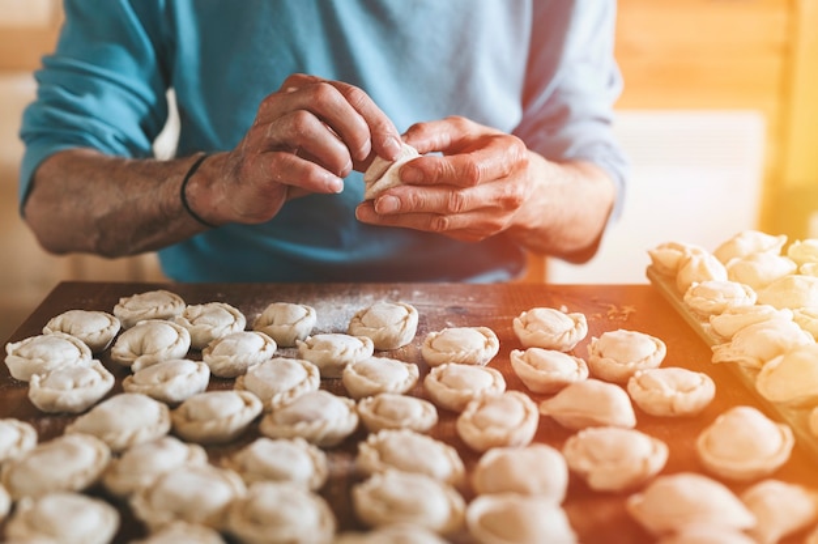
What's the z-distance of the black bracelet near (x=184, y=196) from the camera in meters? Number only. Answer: 1.22
